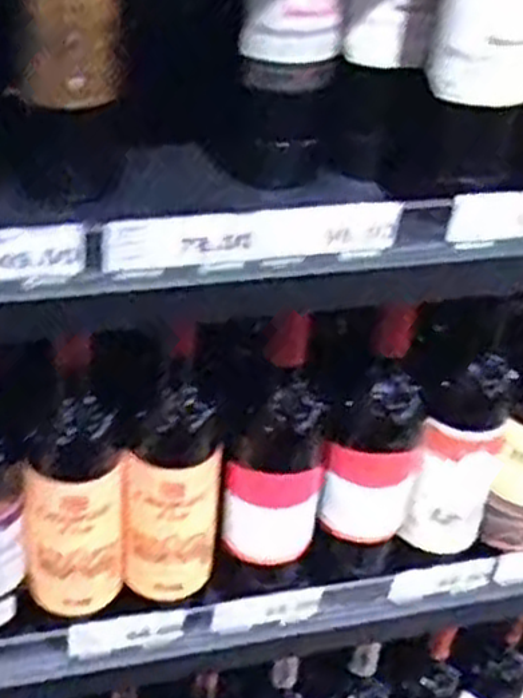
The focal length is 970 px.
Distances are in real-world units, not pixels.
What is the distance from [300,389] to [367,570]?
0.19 m

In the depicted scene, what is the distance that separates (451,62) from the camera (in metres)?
0.60

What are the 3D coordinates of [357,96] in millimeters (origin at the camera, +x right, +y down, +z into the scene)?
(67, -178, 682)

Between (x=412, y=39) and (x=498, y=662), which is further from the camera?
(x=498, y=662)

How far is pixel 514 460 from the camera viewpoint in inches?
31.92

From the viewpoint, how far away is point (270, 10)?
0.61 meters

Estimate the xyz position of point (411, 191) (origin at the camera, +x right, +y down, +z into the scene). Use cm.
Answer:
(11.0, -11.6, 71.9)

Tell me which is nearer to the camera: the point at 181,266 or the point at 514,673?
the point at 181,266

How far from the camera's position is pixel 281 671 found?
0.93m

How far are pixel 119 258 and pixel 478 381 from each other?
0.34m

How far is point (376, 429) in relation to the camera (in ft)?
2.49

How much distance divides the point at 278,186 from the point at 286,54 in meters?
0.10

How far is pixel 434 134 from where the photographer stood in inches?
25.81

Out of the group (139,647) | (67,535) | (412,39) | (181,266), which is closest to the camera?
(181,266)

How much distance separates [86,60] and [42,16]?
0.119ft

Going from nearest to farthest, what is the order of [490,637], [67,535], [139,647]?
[67,535], [139,647], [490,637]

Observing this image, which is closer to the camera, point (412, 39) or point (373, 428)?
point (412, 39)

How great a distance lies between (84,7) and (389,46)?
0.21 metres

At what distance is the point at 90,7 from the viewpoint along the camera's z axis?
56.4 cm

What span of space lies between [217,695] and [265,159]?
528 mm

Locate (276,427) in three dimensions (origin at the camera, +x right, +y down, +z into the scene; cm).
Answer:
(1.0, 5.8, 72.7)

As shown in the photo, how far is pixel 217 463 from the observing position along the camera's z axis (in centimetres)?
71.6

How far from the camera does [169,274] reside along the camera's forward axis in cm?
57.6
